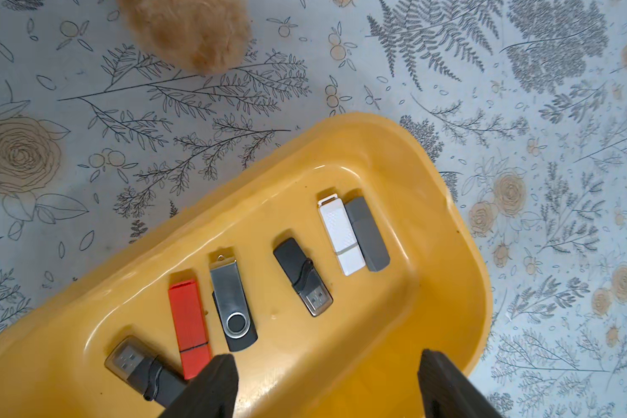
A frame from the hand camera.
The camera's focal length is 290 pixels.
Q1. Tell me whether the storage box located at (461,234) sits left of the fingers.
A1. no

Q2. Quick one: depth of the storage box located at (461,234)?
A2. It's roughly 17.4 centimeters from the lens.

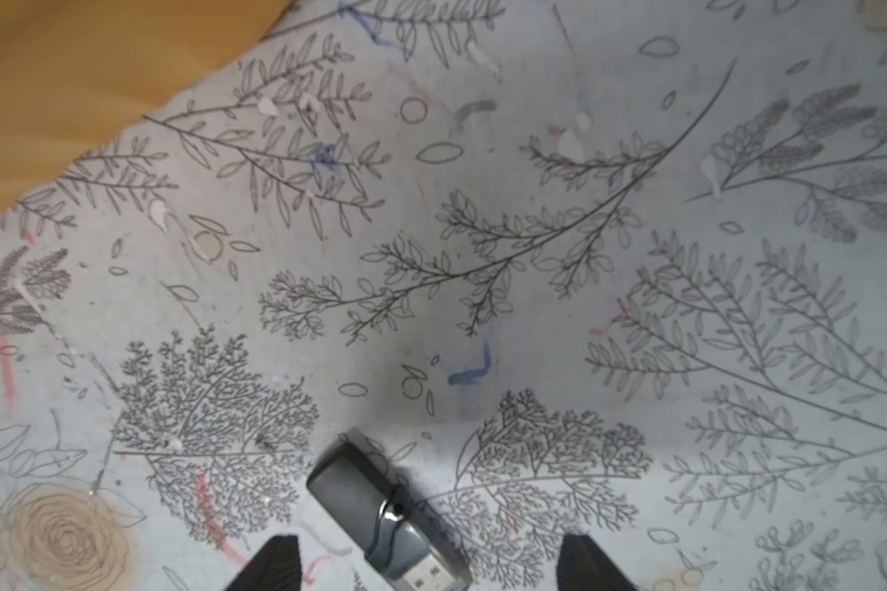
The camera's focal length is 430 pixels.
Q3. Tell me whether the capless flash drive sits left of the fingers.
A3. yes

Q4. Quick one: depth of the capless flash drive?
A4. It's roughly 11.9 centimeters from the lens.

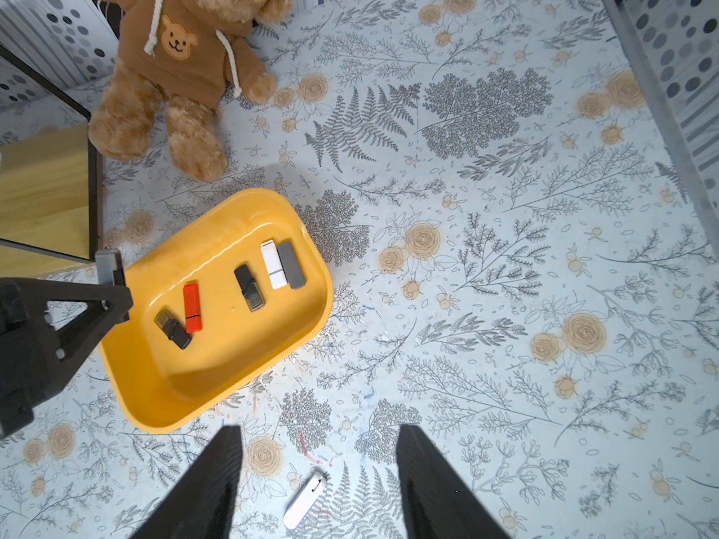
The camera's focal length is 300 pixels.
Q5. Tell me whether the loose drive located at (305,499) sits left of the fingers.
A5. yes

Q6. Quick one: depth of the loose drive located at (305,499)?
A6. It's roughly 31.6 centimeters from the lens.

